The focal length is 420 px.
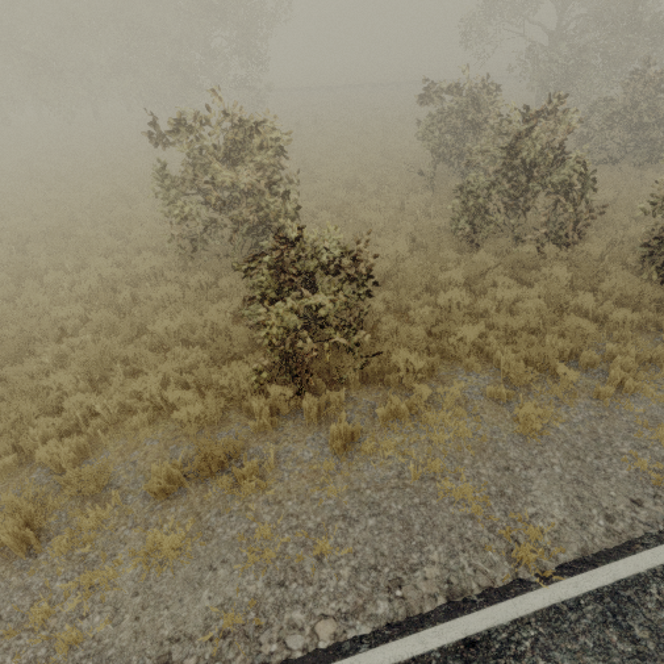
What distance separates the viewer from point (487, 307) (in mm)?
8649

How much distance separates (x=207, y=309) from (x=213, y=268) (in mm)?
1531

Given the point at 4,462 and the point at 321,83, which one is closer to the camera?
the point at 4,462

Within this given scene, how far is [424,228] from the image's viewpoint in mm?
11536

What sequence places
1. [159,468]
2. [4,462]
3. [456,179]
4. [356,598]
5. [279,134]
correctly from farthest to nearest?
[456,179] → [279,134] → [4,462] → [159,468] → [356,598]

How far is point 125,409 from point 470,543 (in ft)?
18.5

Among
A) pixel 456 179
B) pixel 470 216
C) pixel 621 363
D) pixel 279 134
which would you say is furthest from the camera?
pixel 456 179

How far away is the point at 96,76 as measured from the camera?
26.1 m

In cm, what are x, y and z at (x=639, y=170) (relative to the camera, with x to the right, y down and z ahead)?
(1152, -601, 1584)

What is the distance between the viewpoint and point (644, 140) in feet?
54.1

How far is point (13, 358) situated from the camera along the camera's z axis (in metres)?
7.80

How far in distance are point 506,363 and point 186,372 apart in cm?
549

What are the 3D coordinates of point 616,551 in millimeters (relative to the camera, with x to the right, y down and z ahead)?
(3074, 2378, 4343)

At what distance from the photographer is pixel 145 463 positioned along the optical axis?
19.1 feet

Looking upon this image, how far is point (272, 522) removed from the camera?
494cm

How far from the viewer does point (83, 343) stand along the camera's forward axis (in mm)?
8204

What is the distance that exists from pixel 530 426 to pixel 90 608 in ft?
18.9

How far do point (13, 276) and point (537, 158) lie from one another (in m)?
12.5

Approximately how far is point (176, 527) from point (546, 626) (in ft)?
13.2

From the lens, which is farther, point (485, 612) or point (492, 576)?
point (492, 576)

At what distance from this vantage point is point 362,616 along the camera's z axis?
4027 mm

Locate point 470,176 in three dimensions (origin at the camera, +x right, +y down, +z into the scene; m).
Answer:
(3.40, -3.78, 10.49)

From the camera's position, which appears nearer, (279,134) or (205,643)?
(205,643)
